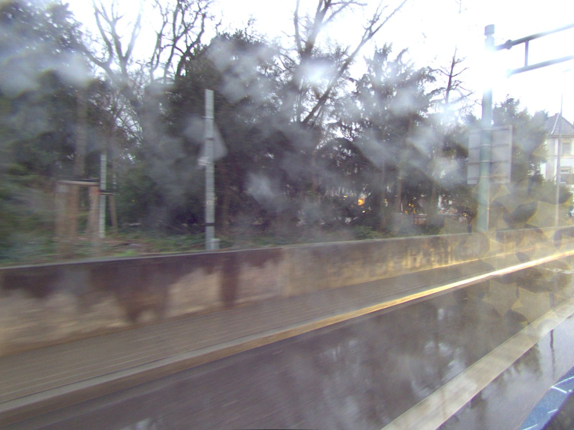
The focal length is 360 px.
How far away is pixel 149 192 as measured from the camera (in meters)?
12.0

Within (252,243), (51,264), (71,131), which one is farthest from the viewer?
(71,131)

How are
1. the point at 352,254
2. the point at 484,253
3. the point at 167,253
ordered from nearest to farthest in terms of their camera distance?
the point at 352,254, the point at 167,253, the point at 484,253

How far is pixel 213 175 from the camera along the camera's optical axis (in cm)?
835

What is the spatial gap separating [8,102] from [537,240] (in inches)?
684

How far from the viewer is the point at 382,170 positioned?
1819 cm

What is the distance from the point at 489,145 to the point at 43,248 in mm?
13067

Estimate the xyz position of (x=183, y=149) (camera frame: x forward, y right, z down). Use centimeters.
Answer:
(905, -266, -163)

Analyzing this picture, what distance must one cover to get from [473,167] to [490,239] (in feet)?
9.67

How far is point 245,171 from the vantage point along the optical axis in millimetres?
8656

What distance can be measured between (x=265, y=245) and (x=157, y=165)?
5595 mm

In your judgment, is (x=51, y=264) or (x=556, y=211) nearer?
(x=51, y=264)

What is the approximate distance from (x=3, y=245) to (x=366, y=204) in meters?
14.6

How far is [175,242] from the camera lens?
8.06 m

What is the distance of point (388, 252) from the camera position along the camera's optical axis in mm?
7383

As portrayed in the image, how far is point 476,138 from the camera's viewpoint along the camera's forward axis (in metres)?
12.9

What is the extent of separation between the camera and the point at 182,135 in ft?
28.9

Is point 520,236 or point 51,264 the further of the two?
point 520,236

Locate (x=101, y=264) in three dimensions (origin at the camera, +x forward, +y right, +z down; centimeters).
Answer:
(572, -302, 78)

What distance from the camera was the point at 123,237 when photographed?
32.9ft

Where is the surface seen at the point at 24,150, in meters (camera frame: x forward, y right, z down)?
(14.79, -11.15, -2.64)

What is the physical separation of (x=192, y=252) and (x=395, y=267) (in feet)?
13.8

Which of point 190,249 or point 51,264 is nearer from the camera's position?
point 51,264
